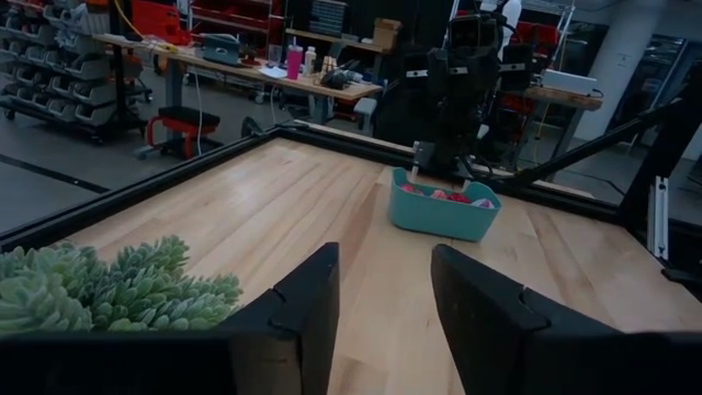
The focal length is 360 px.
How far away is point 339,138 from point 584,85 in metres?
2.084

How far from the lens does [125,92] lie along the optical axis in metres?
2.837

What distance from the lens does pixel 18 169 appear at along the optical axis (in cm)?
214.8

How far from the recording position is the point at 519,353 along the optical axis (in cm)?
6.1

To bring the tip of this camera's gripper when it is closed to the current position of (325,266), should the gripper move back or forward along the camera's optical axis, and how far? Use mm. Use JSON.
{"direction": "back", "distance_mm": 22}

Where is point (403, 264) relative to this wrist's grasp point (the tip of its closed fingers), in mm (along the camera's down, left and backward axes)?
(57, -49, -312)

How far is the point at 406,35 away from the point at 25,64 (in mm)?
3812

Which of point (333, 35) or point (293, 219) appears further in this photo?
point (333, 35)

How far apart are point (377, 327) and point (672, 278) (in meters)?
0.481

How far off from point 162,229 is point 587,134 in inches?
203.10

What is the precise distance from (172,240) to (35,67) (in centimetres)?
349.0

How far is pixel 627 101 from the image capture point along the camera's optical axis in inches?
170.69

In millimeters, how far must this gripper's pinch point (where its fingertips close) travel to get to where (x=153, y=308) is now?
92

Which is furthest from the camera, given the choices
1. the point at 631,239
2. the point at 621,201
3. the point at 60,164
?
the point at 60,164

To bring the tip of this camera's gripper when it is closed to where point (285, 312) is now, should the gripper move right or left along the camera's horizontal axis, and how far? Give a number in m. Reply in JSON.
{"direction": "left", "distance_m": 0.022}

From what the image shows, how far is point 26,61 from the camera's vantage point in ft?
8.499

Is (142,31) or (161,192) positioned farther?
(142,31)

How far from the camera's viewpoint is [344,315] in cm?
32.7

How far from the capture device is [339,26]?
4.619 m

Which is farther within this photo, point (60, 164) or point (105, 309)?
point (60, 164)

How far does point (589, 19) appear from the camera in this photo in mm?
4177

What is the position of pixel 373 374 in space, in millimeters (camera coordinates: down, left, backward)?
(134, -16, -273)

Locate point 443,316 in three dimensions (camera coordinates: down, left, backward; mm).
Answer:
(31, -24, -96)

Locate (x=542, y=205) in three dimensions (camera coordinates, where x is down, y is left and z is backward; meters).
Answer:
(0.010, -0.376, -0.701)

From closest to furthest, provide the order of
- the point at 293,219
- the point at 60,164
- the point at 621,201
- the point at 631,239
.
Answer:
the point at 293,219, the point at 631,239, the point at 621,201, the point at 60,164

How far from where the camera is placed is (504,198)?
0.706m

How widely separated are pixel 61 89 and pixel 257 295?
317.4 cm
